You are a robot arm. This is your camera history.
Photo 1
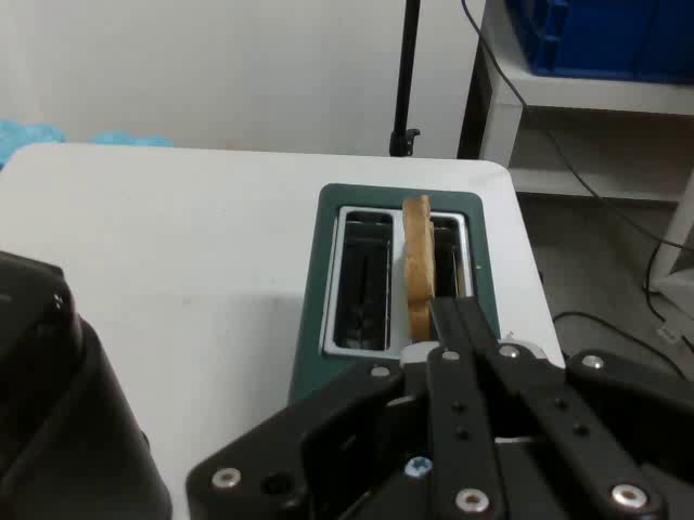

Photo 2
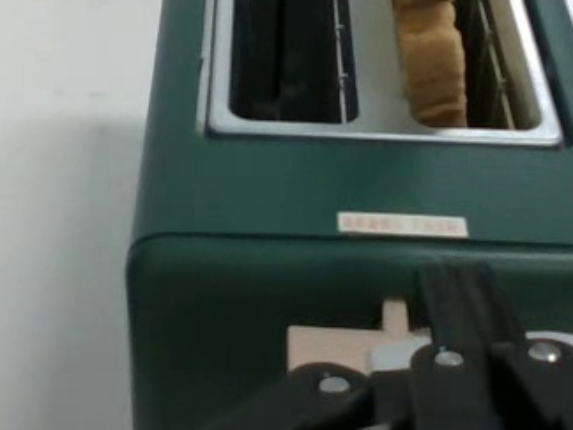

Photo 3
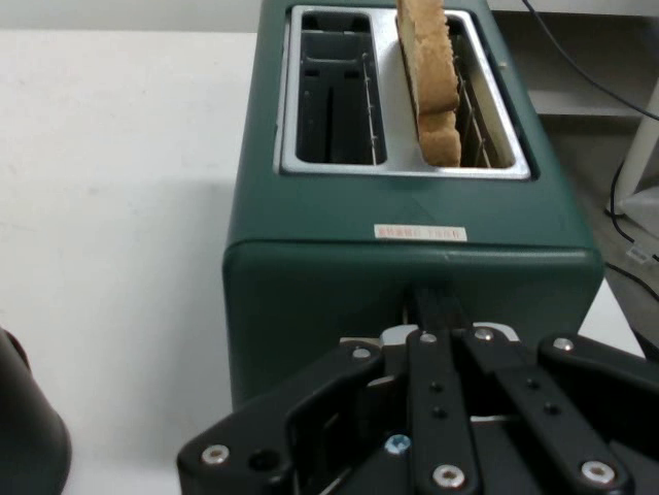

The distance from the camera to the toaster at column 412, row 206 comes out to 22 centimeters.
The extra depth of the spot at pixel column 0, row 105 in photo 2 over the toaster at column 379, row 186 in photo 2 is 27 centimeters.
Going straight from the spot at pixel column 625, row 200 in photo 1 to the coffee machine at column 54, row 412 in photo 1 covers 152 centimeters.
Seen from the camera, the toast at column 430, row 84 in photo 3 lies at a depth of 23 centimeters.
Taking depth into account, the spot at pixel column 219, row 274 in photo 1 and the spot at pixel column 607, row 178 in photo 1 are 96 centimeters apart.
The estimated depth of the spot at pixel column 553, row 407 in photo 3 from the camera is 12 centimeters.
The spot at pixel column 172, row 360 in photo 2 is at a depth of 26 centimeters.
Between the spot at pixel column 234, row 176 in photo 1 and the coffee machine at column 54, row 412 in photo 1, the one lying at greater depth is the spot at pixel column 234, row 176 in photo 1.
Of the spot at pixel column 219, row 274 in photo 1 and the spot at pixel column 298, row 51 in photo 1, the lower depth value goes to the spot at pixel column 219, row 274 in photo 1.
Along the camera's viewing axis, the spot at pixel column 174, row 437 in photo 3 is 33 centimeters out.
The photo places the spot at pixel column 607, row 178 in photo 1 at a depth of 134 centimeters.
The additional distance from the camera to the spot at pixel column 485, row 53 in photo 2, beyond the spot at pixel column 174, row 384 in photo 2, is 7 centimeters.
